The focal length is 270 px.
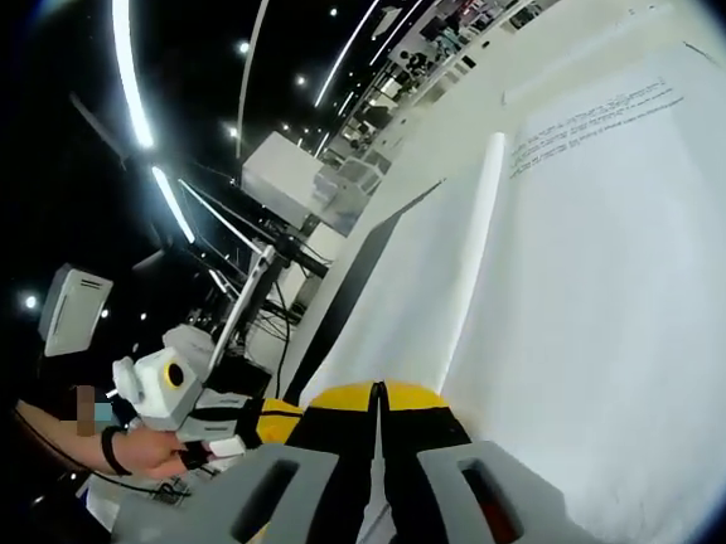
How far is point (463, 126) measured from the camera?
0.38 meters

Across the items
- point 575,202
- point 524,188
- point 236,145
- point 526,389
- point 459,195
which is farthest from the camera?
point 236,145

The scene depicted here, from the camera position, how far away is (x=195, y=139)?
2867 millimetres

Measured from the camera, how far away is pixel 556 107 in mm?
162

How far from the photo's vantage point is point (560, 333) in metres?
0.08

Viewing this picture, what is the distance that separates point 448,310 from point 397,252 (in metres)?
0.15

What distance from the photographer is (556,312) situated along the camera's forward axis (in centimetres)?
8.6

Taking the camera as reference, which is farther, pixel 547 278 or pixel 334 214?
pixel 334 214

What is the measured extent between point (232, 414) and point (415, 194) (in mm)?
378

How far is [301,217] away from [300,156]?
44.72 inches

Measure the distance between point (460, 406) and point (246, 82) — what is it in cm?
380.7

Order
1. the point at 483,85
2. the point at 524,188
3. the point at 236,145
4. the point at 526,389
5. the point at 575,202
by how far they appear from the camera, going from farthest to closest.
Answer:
the point at 236,145 → the point at 483,85 → the point at 524,188 → the point at 575,202 → the point at 526,389

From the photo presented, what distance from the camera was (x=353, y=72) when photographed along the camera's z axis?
4.16 m

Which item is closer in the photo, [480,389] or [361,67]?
[480,389]

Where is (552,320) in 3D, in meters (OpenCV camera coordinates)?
(0.075, 0.020, 0.086)

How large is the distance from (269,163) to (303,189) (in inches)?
33.27

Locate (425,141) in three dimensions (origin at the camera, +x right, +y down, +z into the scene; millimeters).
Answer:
(150, -317, 580)

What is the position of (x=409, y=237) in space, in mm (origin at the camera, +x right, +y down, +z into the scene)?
(51, -39, 294)

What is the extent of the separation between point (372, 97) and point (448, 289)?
17.366ft

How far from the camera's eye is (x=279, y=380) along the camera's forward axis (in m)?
0.46

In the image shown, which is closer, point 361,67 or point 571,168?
point 571,168

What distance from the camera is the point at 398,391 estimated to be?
0.10 m

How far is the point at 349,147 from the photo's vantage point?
4581 millimetres
